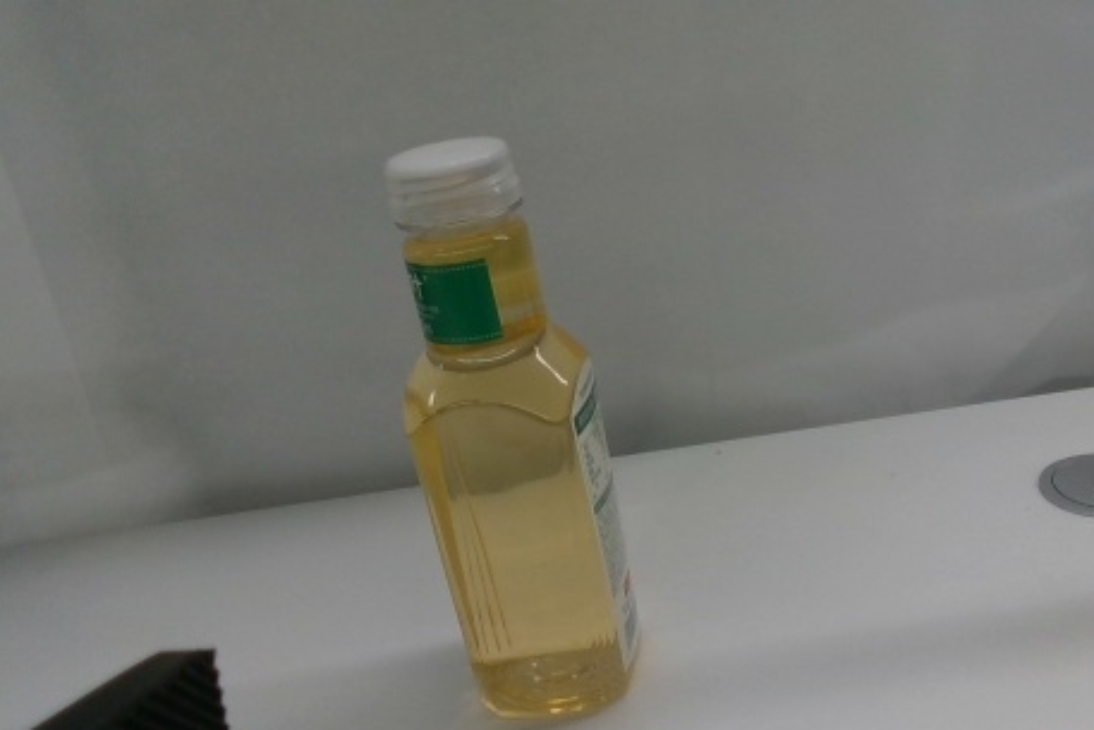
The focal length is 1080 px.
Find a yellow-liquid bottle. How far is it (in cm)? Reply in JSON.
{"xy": [501, 408], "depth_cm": 33.2}
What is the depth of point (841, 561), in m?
0.464
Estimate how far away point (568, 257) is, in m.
0.556
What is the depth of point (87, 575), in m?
0.551
